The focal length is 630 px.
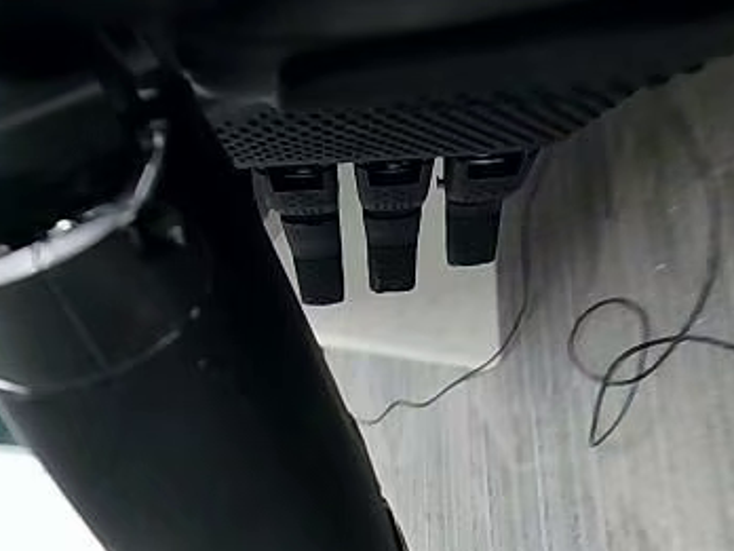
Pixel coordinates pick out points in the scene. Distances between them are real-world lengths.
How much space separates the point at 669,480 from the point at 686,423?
8.7 centimetres

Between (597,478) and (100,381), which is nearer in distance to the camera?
(100,381)

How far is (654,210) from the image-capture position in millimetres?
1062

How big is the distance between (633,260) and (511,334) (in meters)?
0.345

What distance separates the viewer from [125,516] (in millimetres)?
57

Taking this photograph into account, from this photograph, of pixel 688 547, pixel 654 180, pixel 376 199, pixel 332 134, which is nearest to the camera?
pixel 332 134

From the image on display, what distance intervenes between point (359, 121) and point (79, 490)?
0.053m

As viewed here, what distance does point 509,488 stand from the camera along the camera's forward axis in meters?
1.250

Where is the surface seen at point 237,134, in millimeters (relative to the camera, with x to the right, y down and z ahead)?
(-17, -18, 86)

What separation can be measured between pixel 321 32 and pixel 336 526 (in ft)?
0.153

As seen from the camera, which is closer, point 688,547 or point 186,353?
point 186,353

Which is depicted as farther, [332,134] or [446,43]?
[332,134]

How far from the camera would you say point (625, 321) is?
1.065 meters

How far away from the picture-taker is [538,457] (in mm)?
1188

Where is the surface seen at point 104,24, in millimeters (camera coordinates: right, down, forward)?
(-20, -19, 52)

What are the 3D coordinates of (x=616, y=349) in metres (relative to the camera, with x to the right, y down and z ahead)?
(0.413, 0.125, 1.071)

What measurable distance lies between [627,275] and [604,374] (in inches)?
6.57

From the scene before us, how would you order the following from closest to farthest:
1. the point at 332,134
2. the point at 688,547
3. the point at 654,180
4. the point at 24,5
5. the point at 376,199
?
the point at 24,5, the point at 332,134, the point at 376,199, the point at 688,547, the point at 654,180

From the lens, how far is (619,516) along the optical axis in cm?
98.2

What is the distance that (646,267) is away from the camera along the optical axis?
1053mm

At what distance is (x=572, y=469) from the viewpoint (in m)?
1.102

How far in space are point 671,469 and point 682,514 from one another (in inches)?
2.51

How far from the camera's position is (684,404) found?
921mm
